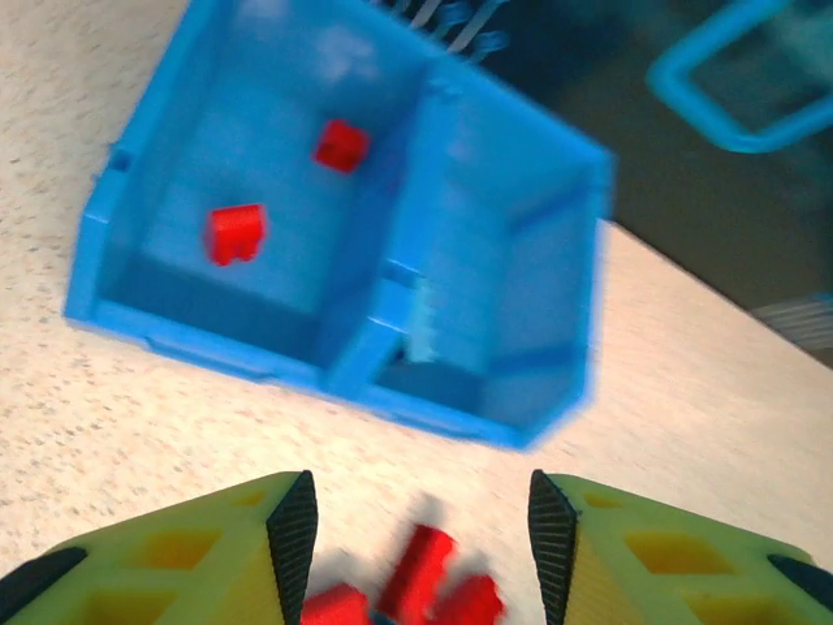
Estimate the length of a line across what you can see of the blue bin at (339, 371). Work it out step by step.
Actual span ≈ 30.4 cm
Edge pixels: (121, 137), (595, 271)
Span in the image = √((595 - 121)² + (271 - 137)²) = 493 px
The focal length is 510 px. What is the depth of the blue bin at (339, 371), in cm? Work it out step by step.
Depth = focal length · actual span / span in the image = 510 · 30.4 / 493 = 31.4 cm
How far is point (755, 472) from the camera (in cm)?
59.3
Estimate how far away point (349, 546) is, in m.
0.351
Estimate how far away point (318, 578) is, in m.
0.336
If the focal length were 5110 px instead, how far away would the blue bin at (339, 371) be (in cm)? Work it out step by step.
Depth = focal length · actual span / span in the image = 5110 · 30.4 / 493 = 315.1 cm
